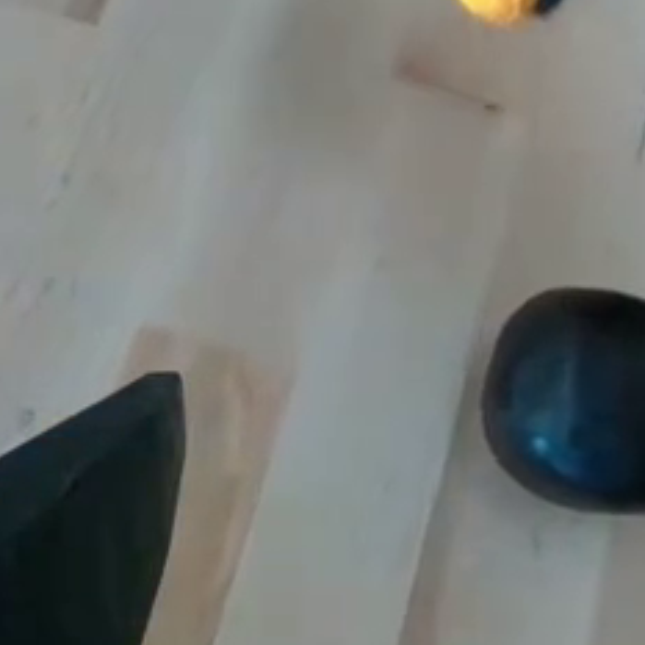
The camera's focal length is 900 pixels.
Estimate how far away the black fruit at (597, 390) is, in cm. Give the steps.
Actual span ≈ 5.0 cm
Endpoints: (554, 502), (635, 296)
Span in the image = √((635 − 554)² + (502 − 296)²) = 221 px
Depth = focal length × actual span ÷ span in the image = 900 × 5.0 ÷ 221 = 20.4 cm
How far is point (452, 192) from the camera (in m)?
0.258
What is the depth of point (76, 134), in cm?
25.3
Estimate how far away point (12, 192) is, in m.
0.246
